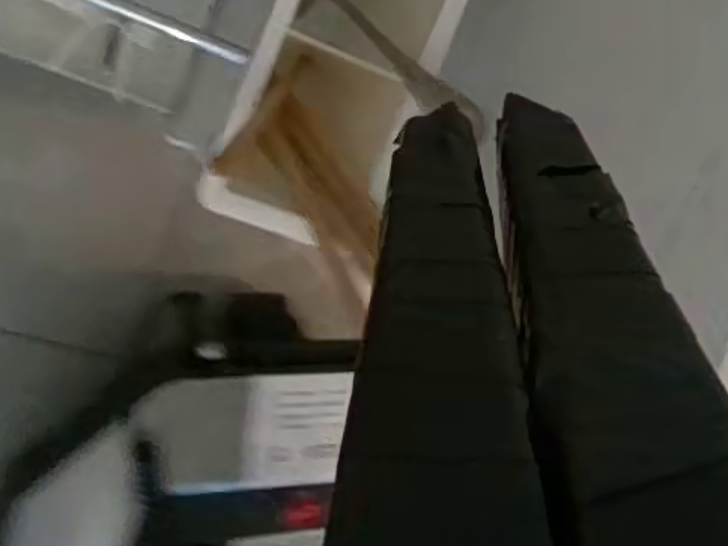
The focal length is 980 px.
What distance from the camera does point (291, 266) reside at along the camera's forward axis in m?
1.05

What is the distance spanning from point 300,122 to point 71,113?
57.3 centimetres

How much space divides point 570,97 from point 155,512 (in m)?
0.56

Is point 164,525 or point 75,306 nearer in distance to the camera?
point 164,525

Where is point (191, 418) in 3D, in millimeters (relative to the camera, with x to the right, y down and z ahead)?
(-133, 112, 781)

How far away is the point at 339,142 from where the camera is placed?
43.1 cm

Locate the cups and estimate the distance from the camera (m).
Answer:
(348, 41), 0.432 m

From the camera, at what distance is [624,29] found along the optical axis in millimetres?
332

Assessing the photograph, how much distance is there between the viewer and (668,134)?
28.7cm

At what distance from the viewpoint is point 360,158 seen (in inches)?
16.85

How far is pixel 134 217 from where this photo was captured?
98.1cm

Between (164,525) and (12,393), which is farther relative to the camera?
(12,393)

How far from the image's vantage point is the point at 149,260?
100.1cm

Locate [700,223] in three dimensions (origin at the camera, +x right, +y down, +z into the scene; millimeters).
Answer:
(91, -13, 261)

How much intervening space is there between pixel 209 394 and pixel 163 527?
0.11m

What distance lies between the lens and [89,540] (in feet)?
2.59

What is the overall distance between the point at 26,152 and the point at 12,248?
0.310ft
